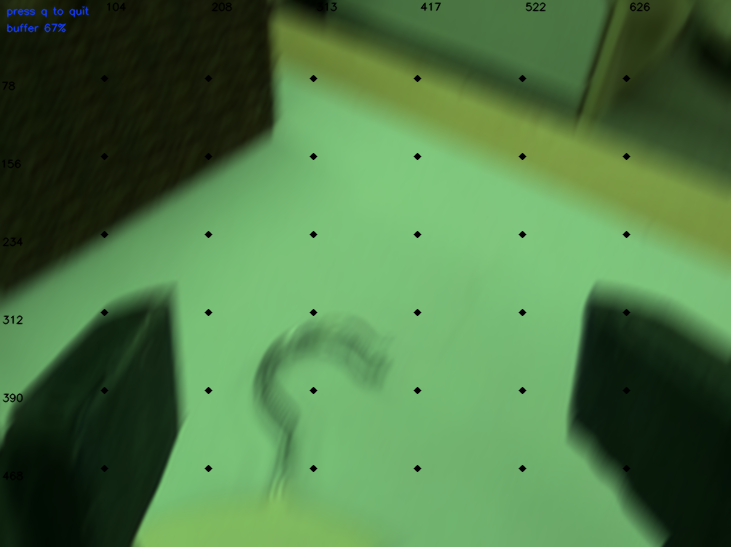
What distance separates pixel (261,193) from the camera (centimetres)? ~35.0 cm.
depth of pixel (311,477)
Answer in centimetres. ~23.2 cm.
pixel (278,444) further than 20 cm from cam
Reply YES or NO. YES.
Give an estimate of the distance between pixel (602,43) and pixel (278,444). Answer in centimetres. ~133.2 cm.
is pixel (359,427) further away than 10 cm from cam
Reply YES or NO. YES.
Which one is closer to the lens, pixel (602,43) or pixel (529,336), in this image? Pixel (529,336).
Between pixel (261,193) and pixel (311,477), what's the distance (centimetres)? ~17.6 cm.
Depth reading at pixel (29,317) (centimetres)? ~28.3 cm.
